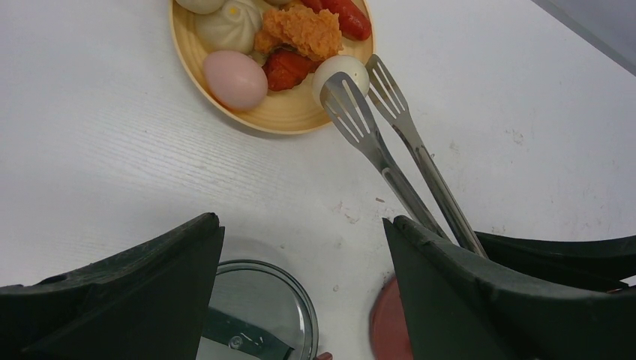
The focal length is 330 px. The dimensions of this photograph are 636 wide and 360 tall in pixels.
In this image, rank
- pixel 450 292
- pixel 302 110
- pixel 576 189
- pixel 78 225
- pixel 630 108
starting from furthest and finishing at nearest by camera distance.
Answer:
1. pixel 630 108
2. pixel 576 189
3. pixel 302 110
4. pixel 78 225
5. pixel 450 292

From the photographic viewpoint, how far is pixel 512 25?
1.510 ft

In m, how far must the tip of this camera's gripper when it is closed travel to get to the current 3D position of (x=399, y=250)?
0.044

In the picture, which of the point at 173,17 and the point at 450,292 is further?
the point at 173,17

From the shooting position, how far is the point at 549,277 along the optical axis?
221 mm

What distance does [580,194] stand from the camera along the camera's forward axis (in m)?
0.513

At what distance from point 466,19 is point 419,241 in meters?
0.430

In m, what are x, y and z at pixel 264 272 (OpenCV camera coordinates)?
(-0.045, 0.076, 0.279)

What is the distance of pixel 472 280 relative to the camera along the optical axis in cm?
7.4

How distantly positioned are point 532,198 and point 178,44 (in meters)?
0.496

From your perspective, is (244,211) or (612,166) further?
(612,166)

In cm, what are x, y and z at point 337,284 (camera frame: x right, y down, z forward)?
(2.4, 10.9, 35.3)

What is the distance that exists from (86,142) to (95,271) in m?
0.238

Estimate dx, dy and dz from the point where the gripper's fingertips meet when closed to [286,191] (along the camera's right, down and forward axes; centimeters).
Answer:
(-2.6, -0.9, 18.3)

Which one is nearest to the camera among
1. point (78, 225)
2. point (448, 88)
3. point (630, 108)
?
point (78, 225)

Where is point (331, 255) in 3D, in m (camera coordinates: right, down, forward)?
(0.016, 0.077, 0.350)

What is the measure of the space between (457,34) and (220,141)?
1.100ft

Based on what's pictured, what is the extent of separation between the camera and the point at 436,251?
0.318 ft

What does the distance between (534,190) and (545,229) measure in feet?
0.211

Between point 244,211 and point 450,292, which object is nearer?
point 450,292

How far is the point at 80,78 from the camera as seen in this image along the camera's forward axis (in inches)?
10.53

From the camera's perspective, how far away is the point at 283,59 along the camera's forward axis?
295mm

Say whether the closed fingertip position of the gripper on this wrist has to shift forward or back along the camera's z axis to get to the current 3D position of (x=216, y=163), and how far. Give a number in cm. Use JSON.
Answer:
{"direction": "forward", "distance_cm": 15.8}

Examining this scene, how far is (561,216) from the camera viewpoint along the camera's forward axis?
0.494 m

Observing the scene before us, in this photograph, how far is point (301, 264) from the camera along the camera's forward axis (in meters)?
0.338

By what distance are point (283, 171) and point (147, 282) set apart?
0.820ft

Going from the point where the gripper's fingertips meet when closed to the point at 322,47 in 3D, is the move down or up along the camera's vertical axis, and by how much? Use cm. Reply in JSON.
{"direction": "up", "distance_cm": 13.3}
